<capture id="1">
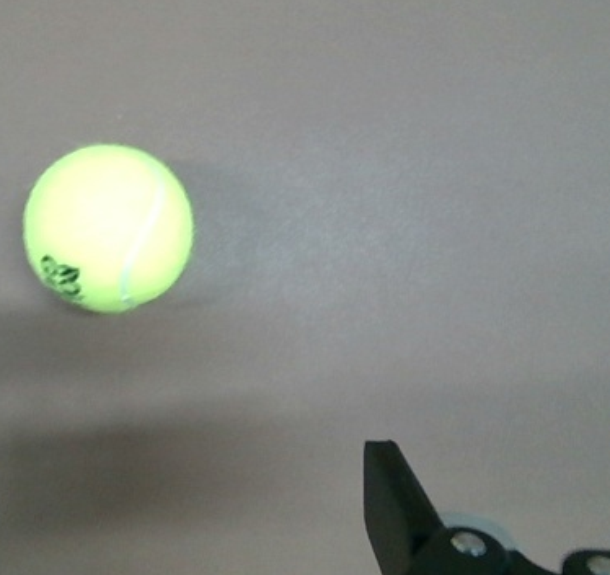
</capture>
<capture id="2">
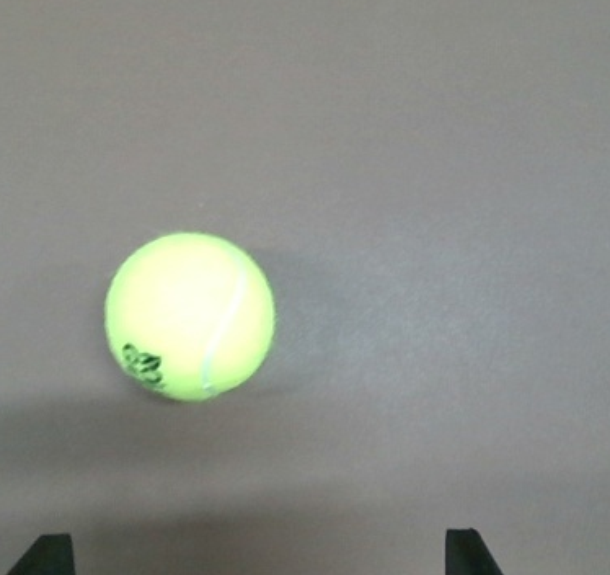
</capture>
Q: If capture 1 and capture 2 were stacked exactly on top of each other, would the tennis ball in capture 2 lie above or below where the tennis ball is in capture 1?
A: below
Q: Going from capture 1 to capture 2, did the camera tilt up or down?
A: up
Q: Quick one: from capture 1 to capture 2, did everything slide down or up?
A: down
